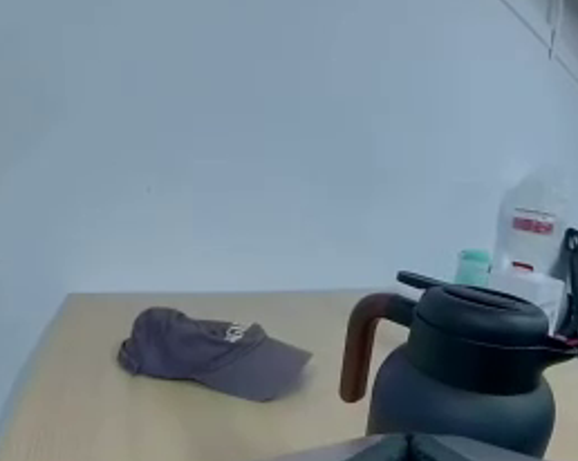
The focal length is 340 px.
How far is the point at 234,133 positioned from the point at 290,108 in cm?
18.0

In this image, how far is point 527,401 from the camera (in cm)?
15.9

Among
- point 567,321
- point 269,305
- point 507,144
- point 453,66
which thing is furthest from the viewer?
point 567,321

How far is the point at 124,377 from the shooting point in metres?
0.501

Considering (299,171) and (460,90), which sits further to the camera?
(460,90)

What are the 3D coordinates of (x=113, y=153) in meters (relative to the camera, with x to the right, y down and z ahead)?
(-0.435, -0.189, 0.855)

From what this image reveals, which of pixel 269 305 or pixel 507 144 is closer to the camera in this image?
pixel 269 305

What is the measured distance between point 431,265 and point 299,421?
42.18 inches

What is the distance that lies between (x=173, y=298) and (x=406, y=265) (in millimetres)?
825

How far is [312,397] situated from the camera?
46.1 centimetres

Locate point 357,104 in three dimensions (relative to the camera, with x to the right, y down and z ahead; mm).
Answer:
(205, -417, 1083)

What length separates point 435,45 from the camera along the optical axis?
3.846 ft

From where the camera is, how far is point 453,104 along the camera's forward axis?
1240 millimetres

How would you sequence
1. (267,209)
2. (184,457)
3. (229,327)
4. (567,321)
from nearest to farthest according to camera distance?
1. (184,457)
2. (229,327)
3. (267,209)
4. (567,321)

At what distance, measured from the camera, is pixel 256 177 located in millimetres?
998

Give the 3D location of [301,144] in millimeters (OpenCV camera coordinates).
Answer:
(30, -257, 1031)

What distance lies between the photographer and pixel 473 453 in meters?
0.073

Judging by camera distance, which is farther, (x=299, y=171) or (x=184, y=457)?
(x=299, y=171)

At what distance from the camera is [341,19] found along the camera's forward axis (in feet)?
3.355

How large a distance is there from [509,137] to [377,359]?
1409 millimetres

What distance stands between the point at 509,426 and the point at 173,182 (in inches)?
35.74

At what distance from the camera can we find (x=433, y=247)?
50.82 inches

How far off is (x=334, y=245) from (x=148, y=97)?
677 mm
